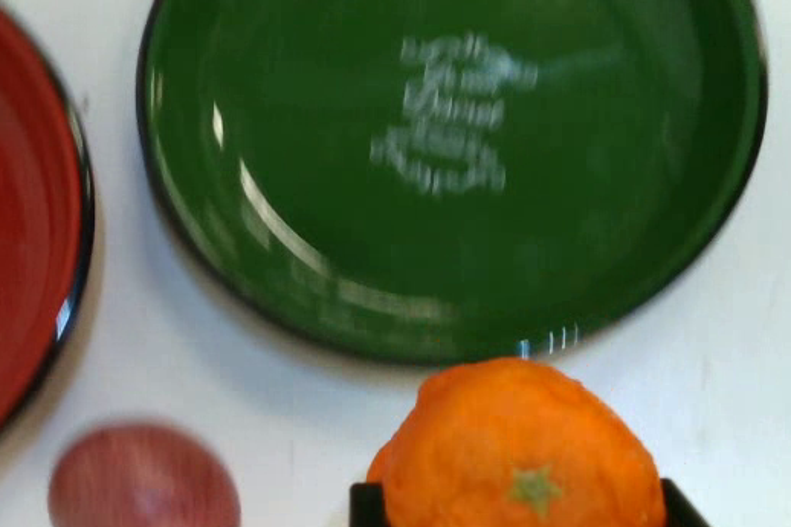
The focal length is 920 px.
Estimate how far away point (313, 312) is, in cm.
33.7
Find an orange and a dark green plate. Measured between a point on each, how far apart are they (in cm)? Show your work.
Orange: pixel (523, 489), depth ≈ 15.9 cm
Dark green plate: pixel (422, 179), depth ≈ 35.8 cm
Gap across the image ≈ 9.4 cm
Depth gap = 35.8 − 15.9 = 19.9 cm
Straight-line distance = √(gap across the image² + depth gap²) = √(9.4² + 19.9²) = 22.0 cm
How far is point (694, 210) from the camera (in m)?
0.330
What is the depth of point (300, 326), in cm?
33.0
